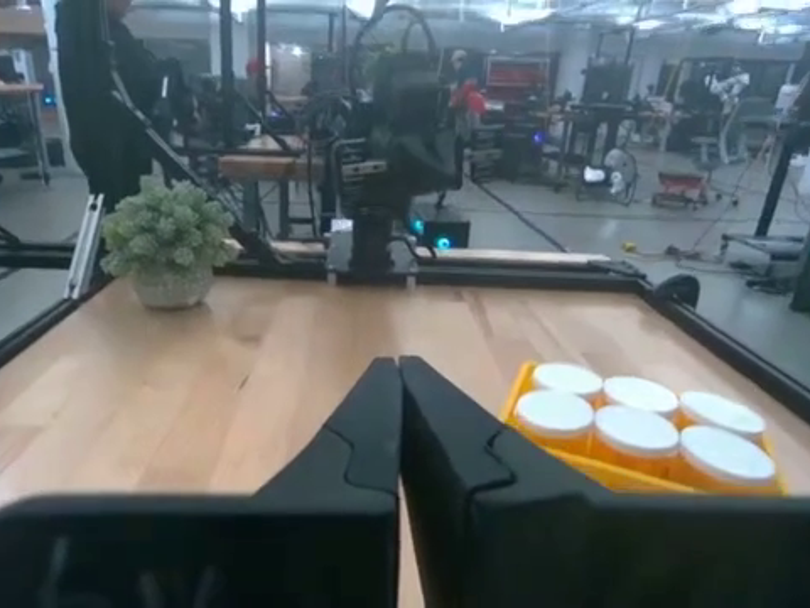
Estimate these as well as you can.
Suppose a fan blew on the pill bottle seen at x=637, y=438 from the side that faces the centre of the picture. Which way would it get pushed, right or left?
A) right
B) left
A
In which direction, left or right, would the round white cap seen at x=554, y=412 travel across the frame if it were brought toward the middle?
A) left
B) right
A
